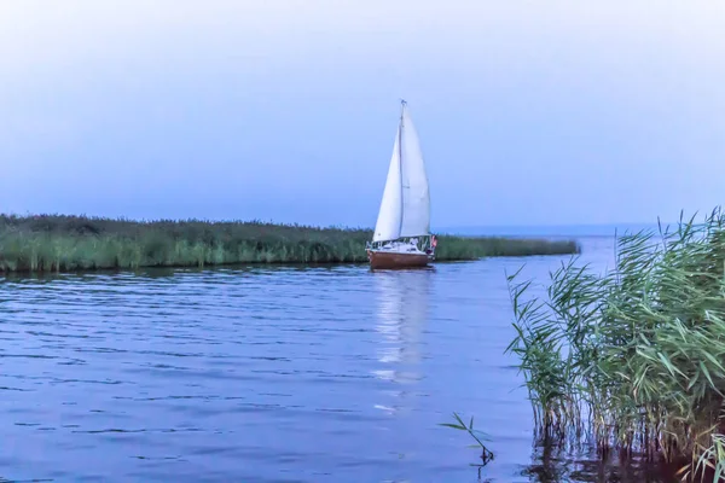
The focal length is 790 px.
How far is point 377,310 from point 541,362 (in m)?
12.9

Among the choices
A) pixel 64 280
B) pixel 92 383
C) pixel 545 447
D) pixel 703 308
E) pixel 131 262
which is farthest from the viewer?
pixel 131 262

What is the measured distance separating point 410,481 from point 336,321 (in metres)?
11.4

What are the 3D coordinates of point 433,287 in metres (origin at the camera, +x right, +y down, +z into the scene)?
(2.58, 1.70, 28.97)

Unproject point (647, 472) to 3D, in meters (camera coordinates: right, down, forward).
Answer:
(2.56, 2.08, 7.13)

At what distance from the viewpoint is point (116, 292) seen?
77.3 feet

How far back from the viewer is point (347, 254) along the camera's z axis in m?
45.6

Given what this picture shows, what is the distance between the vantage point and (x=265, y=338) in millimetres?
15383

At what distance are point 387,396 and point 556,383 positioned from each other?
2719 millimetres

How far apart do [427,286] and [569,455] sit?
21769 mm

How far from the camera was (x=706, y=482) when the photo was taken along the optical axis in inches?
270

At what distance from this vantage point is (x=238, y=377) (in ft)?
37.2

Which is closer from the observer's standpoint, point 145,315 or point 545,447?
point 545,447

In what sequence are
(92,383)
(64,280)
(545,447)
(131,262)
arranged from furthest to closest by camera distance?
(131,262), (64,280), (92,383), (545,447)

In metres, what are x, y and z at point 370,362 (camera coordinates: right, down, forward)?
(0.13, 1.97, 12.86)

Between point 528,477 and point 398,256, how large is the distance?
33.0m

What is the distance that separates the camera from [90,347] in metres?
13.9

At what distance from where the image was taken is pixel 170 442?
7801 millimetres

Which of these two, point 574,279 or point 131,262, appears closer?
point 574,279

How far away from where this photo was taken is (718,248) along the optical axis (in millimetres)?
7508

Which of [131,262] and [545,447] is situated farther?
[131,262]

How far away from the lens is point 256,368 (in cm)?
1205

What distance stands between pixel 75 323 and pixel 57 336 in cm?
202
